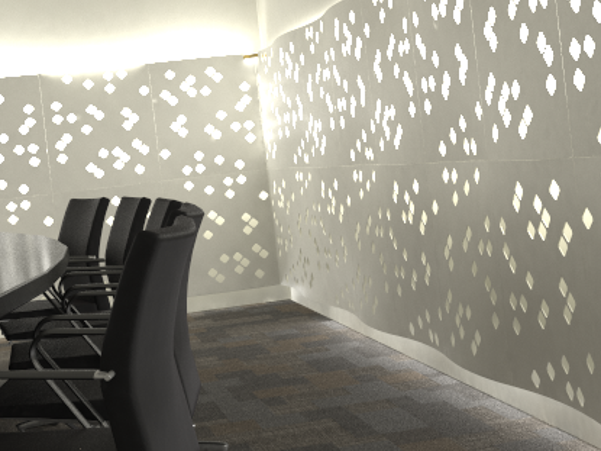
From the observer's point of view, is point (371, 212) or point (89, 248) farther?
point (371, 212)

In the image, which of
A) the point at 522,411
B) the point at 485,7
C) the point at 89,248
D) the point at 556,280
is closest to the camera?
the point at 556,280

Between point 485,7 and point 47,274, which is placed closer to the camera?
point 47,274

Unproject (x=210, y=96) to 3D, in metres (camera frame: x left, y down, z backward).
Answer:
(0.50, -0.72, -7.09)

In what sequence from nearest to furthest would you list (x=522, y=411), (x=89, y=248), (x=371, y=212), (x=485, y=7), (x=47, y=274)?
1. (x=47, y=274)
2. (x=485, y=7)
3. (x=522, y=411)
4. (x=89, y=248)
5. (x=371, y=212)

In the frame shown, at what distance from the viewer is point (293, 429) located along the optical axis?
396cm

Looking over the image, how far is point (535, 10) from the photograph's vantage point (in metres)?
3.21

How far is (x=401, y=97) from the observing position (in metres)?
4.42

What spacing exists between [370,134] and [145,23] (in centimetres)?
260

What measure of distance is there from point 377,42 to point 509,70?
1318 millimetres

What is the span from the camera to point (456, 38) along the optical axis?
3.80 m

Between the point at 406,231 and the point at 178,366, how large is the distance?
1966 millimetres

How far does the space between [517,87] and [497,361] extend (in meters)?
0.81

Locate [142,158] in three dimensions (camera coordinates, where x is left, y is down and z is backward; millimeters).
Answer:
(867, -367, -7031)

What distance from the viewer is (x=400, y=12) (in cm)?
436

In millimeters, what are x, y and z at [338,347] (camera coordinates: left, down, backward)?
(-158, 511, -5447)

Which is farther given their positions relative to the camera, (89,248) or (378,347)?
(378,347)

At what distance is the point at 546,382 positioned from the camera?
11.5 ft

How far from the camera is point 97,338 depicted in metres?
3.62

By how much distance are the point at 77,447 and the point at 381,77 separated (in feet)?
8.80

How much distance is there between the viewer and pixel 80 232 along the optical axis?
4.94m

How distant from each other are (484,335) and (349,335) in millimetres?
1902

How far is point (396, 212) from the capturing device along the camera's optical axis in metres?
4.66
